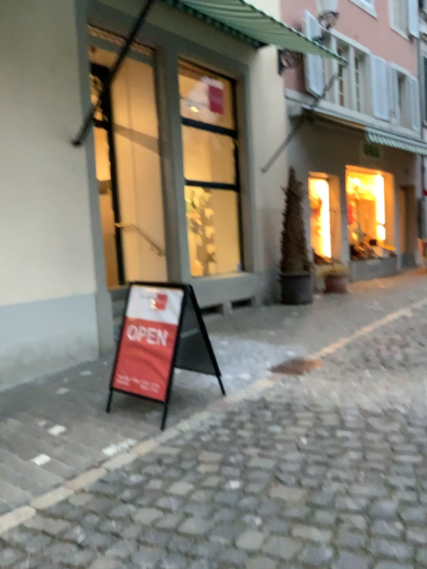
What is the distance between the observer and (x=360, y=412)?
3.43m

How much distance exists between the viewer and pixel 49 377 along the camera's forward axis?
15.2 ft

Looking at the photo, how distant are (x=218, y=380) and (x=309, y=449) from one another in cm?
141

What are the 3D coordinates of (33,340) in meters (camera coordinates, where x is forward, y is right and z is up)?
(4.77, -1.74, -0.54)

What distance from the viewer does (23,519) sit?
8.34 feet

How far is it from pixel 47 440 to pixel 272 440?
1.56 m

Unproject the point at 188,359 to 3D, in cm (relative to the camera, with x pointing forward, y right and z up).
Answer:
(406, -20, -61)

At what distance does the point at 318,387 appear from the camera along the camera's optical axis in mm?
4109

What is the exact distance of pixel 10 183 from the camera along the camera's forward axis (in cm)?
461

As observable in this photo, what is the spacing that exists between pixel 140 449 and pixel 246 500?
39.4 inches

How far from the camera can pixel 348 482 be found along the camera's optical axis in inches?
98.9

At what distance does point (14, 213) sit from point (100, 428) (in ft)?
7.48

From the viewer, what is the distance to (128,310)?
3.93 m

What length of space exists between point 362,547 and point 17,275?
3.83 m

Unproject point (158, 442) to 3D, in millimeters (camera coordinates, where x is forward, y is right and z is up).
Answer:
(3316, -366, -1056)

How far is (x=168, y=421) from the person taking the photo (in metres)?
3.68

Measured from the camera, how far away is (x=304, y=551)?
2.02m

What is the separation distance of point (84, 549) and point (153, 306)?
6.09 feet
